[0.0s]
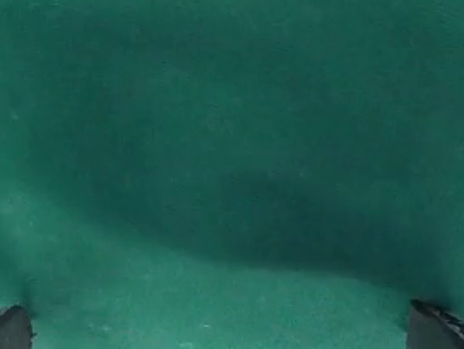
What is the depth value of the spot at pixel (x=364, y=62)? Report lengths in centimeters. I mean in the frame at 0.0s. 10.6
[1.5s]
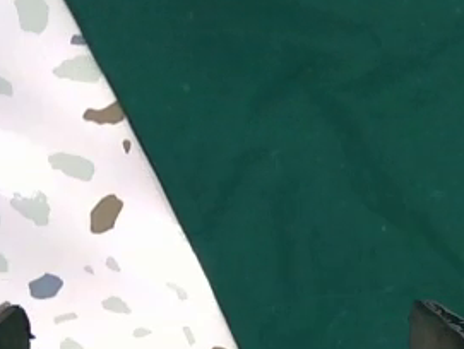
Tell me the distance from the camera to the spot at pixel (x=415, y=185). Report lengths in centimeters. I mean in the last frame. 33.0
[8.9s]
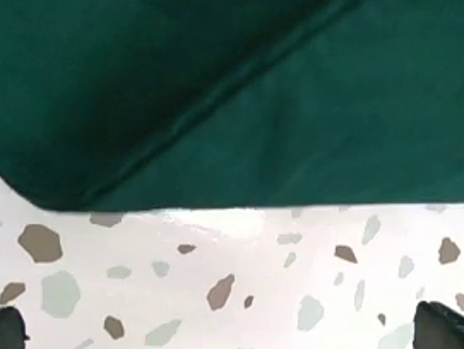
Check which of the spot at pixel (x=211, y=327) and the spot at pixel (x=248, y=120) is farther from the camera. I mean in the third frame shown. spot at pixel (x=211, y=327)
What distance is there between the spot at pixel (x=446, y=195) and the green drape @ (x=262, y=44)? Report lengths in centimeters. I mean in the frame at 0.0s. 4.5
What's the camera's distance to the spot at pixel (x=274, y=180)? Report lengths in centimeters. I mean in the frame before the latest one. 32.1
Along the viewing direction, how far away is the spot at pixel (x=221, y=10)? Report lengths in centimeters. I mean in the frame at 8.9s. 29.0
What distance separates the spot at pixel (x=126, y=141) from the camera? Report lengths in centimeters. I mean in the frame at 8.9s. 29.1
